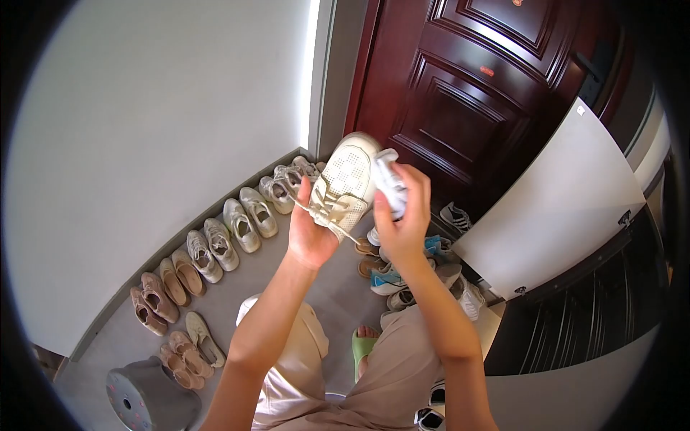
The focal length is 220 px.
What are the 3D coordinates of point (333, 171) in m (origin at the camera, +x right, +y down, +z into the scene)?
(-0.010, -0.055, 0.299)

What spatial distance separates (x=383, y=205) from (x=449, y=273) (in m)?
0.627

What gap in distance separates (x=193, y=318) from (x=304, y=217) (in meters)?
0.727

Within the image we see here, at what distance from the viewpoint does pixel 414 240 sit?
0.273 m

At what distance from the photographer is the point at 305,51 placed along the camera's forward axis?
0.728 m

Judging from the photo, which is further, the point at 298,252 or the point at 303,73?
the point at 303,73

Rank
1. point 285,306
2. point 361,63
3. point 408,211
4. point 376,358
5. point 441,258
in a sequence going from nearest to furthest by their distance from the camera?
1. point 408,211
2. point 285,306
3. point 376,358
4. point 361,63
5. point 441,258

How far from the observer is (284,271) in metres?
0.311

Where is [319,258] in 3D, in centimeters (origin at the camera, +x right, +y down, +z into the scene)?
(-3.0, 6.6, 31.4)

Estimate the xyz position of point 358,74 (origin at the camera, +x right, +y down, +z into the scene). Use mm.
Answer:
(78, -601, 828)

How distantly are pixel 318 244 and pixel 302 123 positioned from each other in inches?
33.55

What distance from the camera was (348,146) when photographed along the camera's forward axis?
0.936 feet

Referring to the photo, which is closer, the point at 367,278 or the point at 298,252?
the point at 298,252

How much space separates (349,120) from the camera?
1.040 meters

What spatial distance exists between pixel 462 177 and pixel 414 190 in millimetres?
806

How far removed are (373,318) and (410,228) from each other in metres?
0.612

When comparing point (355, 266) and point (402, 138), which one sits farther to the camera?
point (402, 138)

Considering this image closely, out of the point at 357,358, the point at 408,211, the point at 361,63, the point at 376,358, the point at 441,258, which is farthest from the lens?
the point at 441,258

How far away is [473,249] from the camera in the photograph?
0.719 meters

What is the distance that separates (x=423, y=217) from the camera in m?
0.268

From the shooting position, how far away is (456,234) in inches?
41.13

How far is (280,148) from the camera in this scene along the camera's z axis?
3.307ft

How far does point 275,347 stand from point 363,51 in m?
1.015
